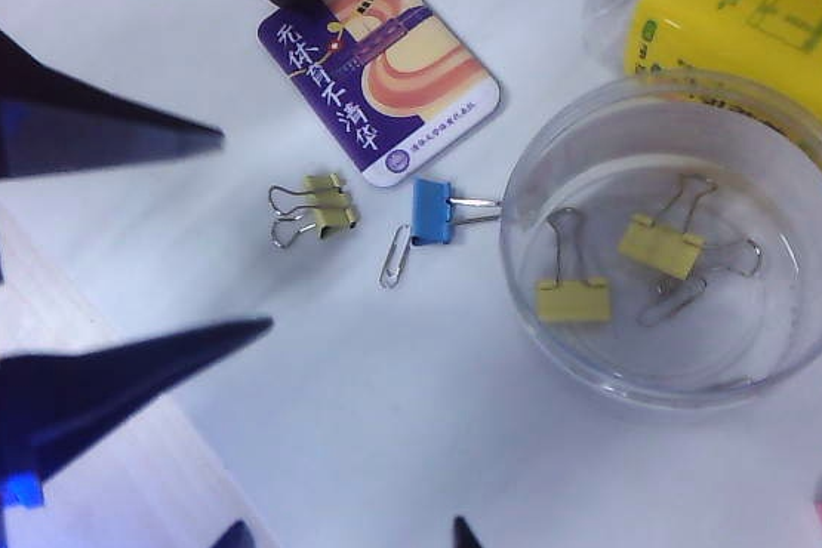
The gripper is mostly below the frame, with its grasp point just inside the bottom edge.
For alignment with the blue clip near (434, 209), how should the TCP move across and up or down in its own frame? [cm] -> 1.2 cm right and 4.0 cm down.
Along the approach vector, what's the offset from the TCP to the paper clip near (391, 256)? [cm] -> Around 17.4 cm.
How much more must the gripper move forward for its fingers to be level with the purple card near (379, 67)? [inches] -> Around 9.4 in.
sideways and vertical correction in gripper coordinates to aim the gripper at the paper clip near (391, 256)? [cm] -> 0.6 cm left and 5.9 cm down.
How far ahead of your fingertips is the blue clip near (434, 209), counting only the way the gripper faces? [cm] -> Around 17.9 cm.
